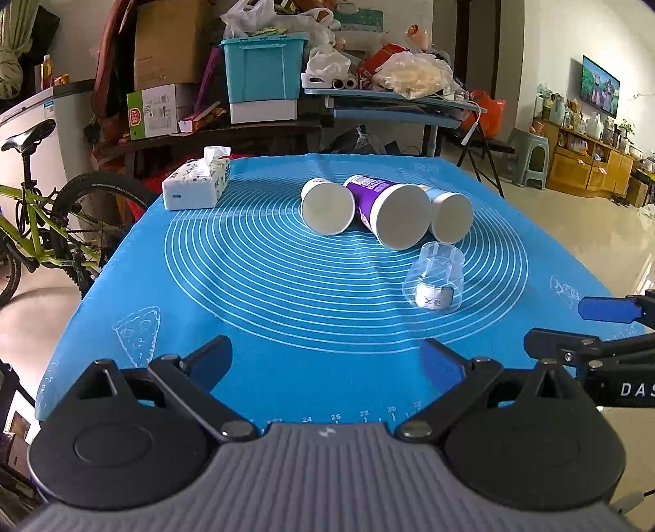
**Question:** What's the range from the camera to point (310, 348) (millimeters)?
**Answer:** 229 millimeters

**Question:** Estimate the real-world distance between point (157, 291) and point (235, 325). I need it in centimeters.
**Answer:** 10.3 centimeters

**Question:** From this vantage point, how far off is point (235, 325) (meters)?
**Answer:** 0.245 meters

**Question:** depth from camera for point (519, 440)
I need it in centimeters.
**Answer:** 4.8 centimeters

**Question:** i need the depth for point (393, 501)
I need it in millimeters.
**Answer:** 41 millimeters

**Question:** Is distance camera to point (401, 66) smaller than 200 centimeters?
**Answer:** yes

